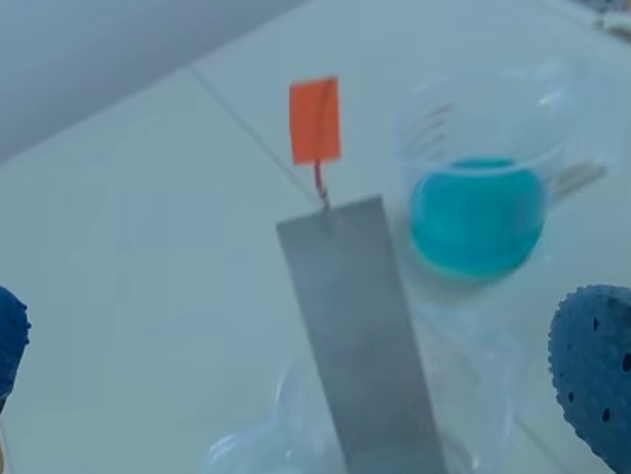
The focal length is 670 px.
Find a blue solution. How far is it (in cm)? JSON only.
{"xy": [477, 224], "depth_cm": 37.8}
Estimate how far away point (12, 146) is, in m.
0.774
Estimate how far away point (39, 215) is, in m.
0.559
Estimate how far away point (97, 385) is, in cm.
42.7
